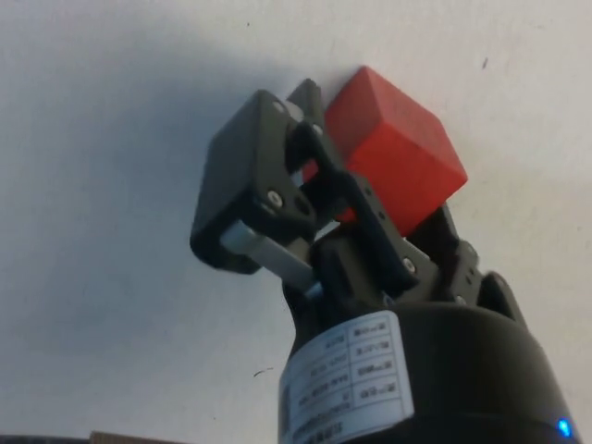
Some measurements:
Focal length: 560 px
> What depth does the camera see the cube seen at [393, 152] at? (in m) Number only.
0.222
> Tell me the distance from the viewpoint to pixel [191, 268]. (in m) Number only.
0.329
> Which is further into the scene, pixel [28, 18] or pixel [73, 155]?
pixel [73, 155]
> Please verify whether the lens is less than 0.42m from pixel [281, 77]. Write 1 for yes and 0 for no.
1
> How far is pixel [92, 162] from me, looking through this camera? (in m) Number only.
0.280
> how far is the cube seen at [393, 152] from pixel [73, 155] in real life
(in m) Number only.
0.157
